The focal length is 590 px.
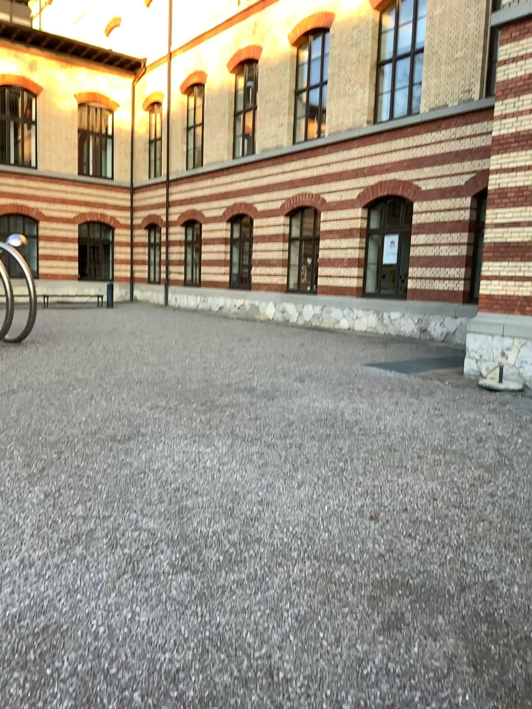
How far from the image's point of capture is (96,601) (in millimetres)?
2752

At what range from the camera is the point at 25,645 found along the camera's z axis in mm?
2426

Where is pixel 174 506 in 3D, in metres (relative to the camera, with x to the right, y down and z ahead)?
(-0.59, 1.05, 3.85)

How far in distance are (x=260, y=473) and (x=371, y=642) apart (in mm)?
1986

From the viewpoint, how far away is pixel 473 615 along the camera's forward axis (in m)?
2.70

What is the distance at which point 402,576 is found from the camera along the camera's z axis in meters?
3.04

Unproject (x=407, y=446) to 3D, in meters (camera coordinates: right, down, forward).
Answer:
(1.19, 0.83, 4.90)

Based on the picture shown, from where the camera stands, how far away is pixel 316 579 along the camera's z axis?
9.84 feet

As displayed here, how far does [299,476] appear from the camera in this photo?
4.36m

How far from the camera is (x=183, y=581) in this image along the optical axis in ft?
9.66

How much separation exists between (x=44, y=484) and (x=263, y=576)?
6.04 ft

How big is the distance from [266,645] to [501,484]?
2.46 m

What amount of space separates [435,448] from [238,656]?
2.90 m

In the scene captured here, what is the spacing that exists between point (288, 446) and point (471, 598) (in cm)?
225

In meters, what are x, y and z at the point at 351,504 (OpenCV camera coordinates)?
(0.58, 1.05, 3.93)

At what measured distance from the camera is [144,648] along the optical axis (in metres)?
2.43

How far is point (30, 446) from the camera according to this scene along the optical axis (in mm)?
4691
